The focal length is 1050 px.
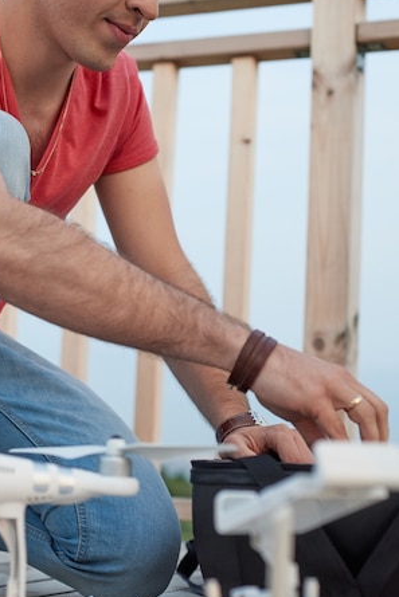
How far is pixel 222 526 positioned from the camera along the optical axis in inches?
30.6

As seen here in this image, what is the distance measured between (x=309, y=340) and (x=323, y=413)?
1092 millimetres

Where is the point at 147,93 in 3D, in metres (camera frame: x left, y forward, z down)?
(0.13, 2.65, -0.52)

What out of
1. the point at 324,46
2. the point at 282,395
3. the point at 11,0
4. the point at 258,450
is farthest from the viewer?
the point at 324,46

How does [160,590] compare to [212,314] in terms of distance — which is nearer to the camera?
[212,314]

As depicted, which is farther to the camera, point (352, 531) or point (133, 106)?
point (133, 106)

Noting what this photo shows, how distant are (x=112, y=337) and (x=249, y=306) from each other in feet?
3.95

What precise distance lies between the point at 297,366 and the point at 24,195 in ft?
1.69

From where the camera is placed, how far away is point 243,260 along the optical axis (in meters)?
2.46

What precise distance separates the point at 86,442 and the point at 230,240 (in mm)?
932

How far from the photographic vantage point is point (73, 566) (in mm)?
1583

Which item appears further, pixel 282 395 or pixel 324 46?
pixel 324 46

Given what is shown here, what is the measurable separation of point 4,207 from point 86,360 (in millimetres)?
1447

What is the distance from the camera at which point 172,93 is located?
2628 mm

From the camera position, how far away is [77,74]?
1882 millimetres

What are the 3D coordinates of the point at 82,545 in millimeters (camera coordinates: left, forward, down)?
(175, 1572, 371)

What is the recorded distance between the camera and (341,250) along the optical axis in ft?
7.56

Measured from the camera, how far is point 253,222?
251 cm

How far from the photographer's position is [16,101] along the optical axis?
1.77 meters

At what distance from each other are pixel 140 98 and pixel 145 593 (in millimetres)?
946

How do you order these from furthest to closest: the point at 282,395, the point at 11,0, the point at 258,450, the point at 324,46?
the point at 324,46 > the point at 11,0 > the point at 258,450 > the point at 282,395

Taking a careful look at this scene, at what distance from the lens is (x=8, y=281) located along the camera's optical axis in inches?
48.3

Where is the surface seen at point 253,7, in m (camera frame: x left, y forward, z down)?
(-0.13, 2.54, -0.70)
